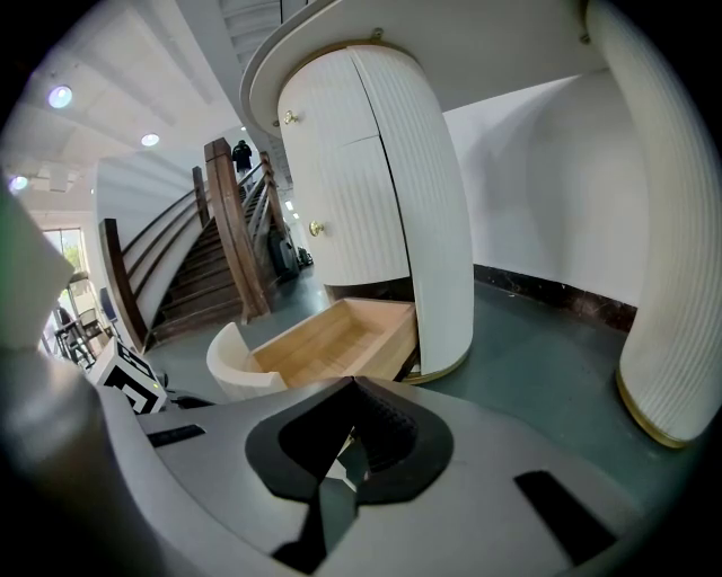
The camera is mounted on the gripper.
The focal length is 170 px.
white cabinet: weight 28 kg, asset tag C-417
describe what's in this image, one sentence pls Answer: A wide-angle gripper camera view of a white fluted, rounded cabinet with its bottom drawer pulled open, with a dark wooden staircase and a person in the background.
For this image, is the camera closer to the spot at pixel (x=432, y=189) or not, when compared with the spot at pixel (x=503, y=300)? (Y/N) Answer: Y
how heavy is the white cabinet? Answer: The white cabinet weighs 28 kg.
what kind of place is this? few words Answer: Indoor room with a staircase
Depth ordering question: the drawer at (x=328, y=345) in front of the spot at pixel (x=348, y=228) relative to the camera? (Y/N) Answer: N
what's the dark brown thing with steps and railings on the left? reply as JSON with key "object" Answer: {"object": "staircase"}
What's the 3D distance the spot at pixel (x=273, y=286) to the drawer at (x=328, y=345)? I need it in mm. Digits only. Answer: 1973
